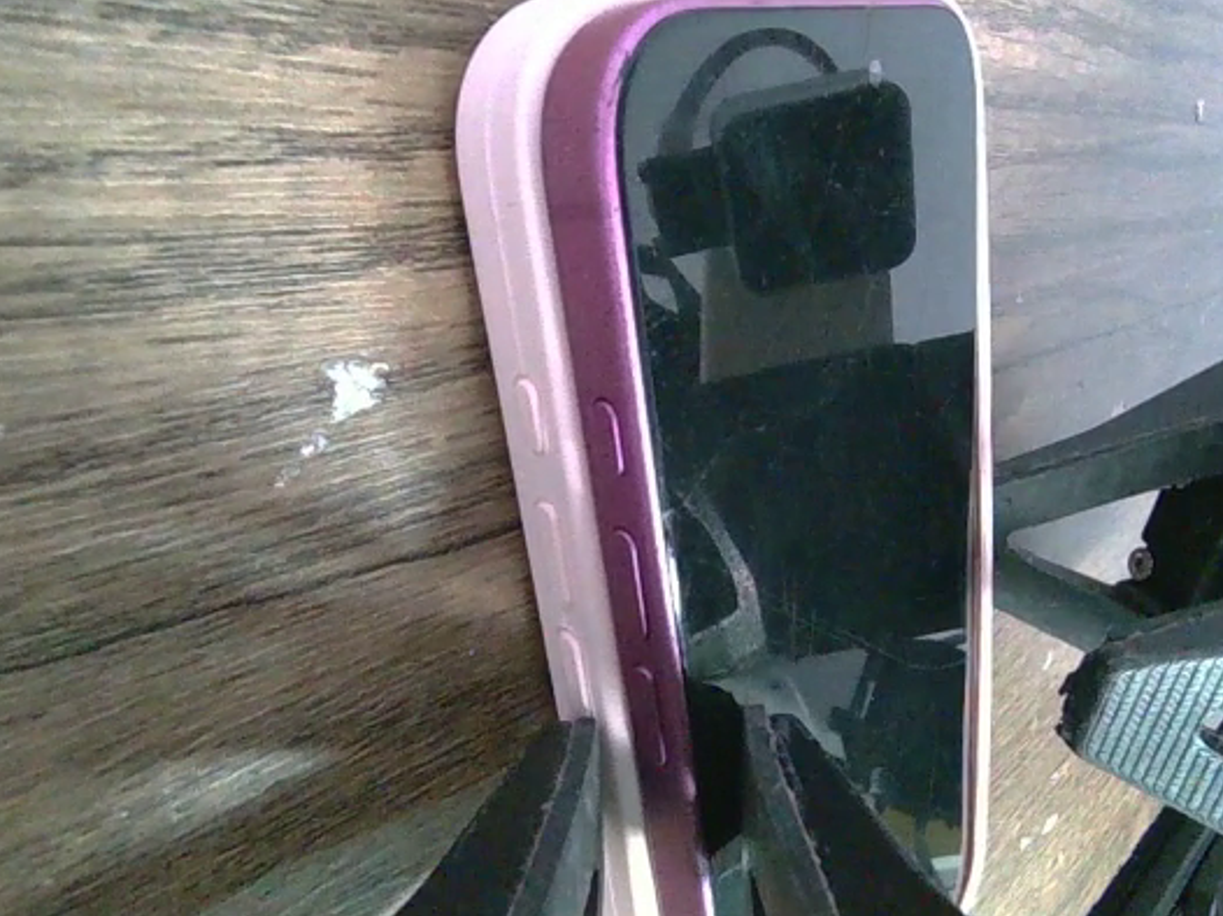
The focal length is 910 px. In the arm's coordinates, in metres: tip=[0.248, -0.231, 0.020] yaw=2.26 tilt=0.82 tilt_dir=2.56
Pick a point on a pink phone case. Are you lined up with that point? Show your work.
Pink phone case: at (540, 96)
Going straight down, the gripper lands at: (670, 772)
Offset right in the image ≈ -0.011 m
Offset up in the image ≈ 0.066 m
Image right, in the arm's axes = (cos(yaw), sin(yaw)) = (cos(2.26), sin(2.26)) = (-0.636, 0.772)
Image up, in the arm's axes = (-sin(yaw), cos(yaw)) = (-0.772, -0.636)
Move = offset right · image right + offset up · image up = -0.011 · (-0.636, 0.772) + 0.066 · (-0.772, -0.636) = (-0.044, -0.050) m
Goal = tip + move = (0.248, -0.231) + (-0.044, -0.050) = (0.204, -0.281) m
Length of the move = √((-0.044)² + (-0.050)²) = 0.067 m
Lined up (within 0.02 m)? 0.067 ≥ 0.02, so no
